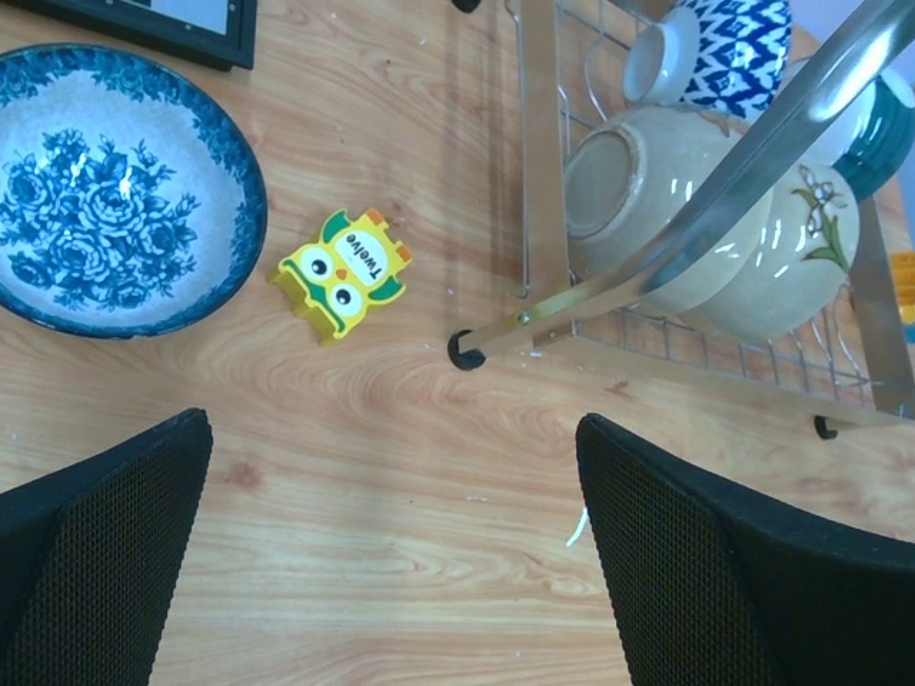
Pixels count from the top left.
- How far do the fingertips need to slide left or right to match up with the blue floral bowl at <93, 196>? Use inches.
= 5.2 left
